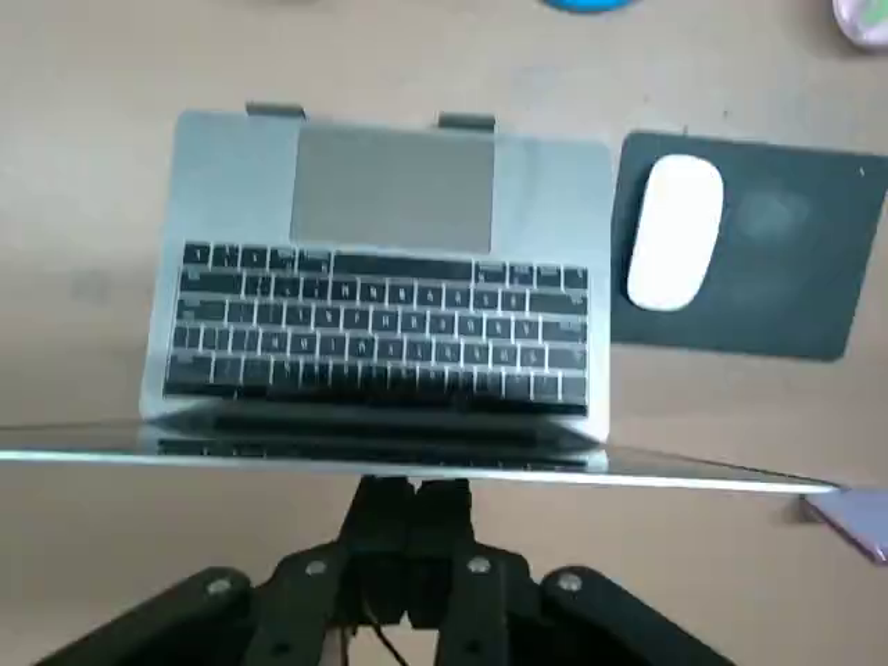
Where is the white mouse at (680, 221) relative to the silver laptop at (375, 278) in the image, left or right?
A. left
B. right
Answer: B.
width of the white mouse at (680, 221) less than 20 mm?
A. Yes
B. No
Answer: B.
